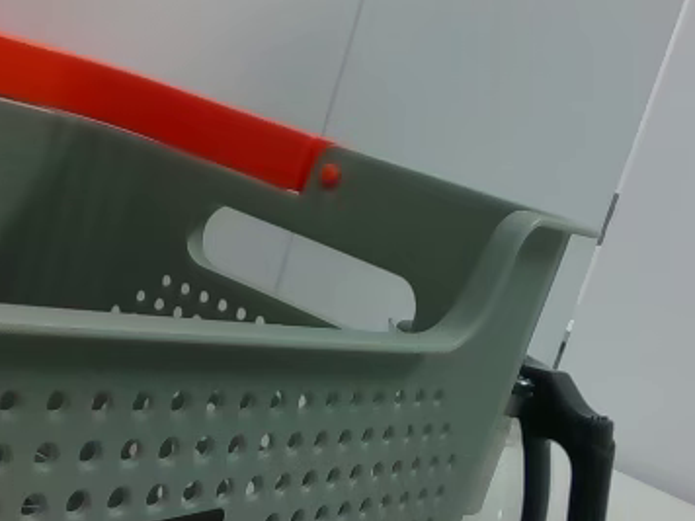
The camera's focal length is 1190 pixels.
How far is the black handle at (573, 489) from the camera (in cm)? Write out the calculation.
Physical size ~ 4.0 cm
Endpoints: (523, 489), (607, 490)
Size in the image = sqrt((607 - 523)**2 + (490 - 489)**2) = 84 px
Distance = focal length * physical size / size in the image = 1190 * 4.0 / 84 = 56.7 cm
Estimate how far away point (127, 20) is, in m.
0.518
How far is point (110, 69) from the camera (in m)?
0.491
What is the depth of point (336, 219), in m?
0.439
